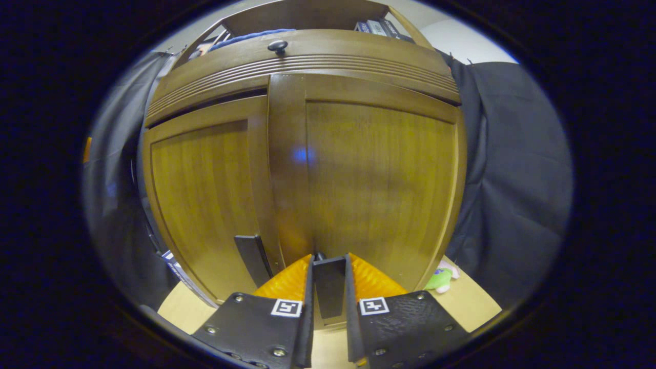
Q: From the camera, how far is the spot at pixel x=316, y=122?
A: Roughly 14.4 centimetres from the viewpoint.
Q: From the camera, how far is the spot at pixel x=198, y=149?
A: Roughly 15.3 centimetres from the viewpoint.
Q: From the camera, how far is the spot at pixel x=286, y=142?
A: Roughly 13.5 centimetres from the viewpoint.
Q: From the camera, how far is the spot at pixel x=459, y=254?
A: Roughly 77.1 centimetres from the viewpoint.
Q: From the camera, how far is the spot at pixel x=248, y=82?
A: Roughly 13.5 centimetres from the viewpoint.
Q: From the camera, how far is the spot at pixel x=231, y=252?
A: Roughly 20.3 centimetres from the viewpoint.
